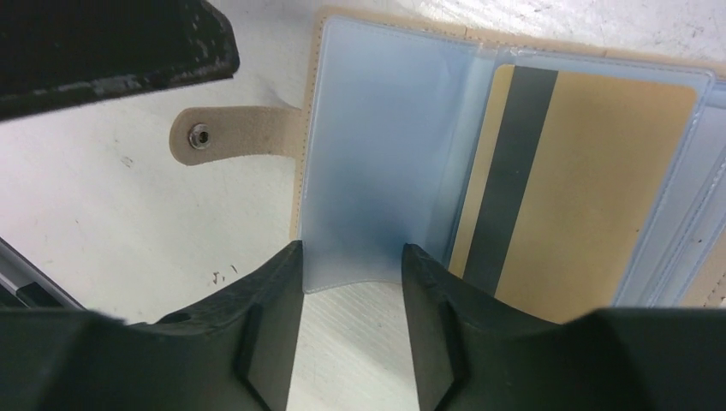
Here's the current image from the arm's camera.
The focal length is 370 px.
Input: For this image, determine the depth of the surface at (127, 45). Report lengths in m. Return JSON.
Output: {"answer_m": 0.069}
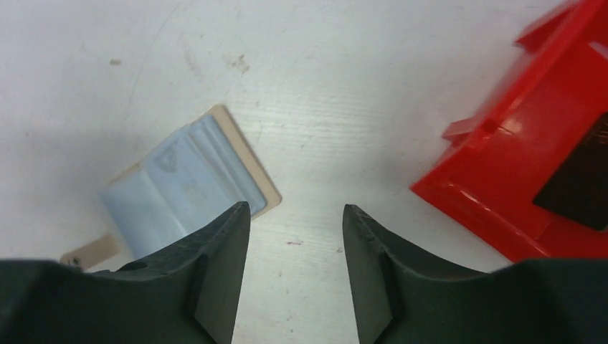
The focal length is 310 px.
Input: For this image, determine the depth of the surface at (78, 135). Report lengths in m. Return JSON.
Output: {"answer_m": 0.306}
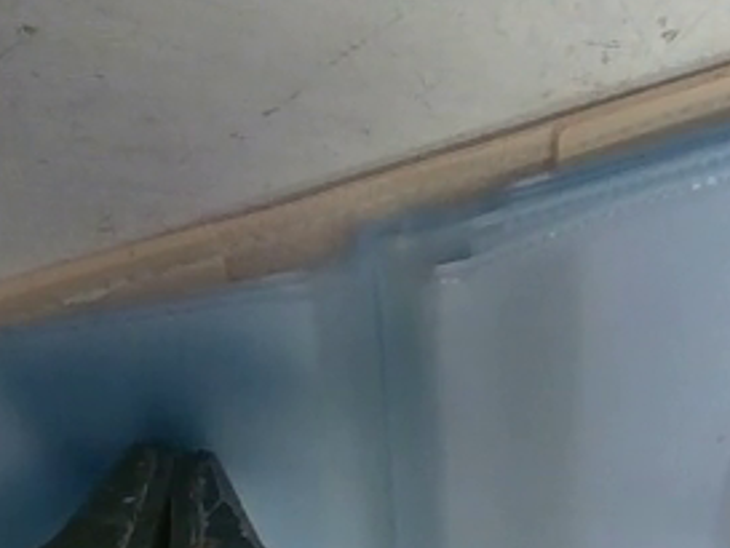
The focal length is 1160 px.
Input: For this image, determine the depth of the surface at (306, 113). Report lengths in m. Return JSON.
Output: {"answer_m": 0.134}
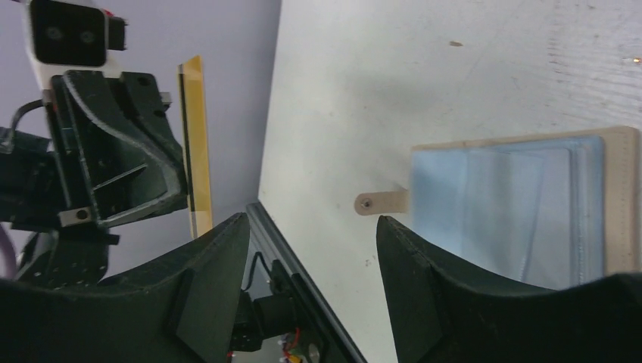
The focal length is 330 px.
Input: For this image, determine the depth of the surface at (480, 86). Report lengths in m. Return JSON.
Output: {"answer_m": 0.245}
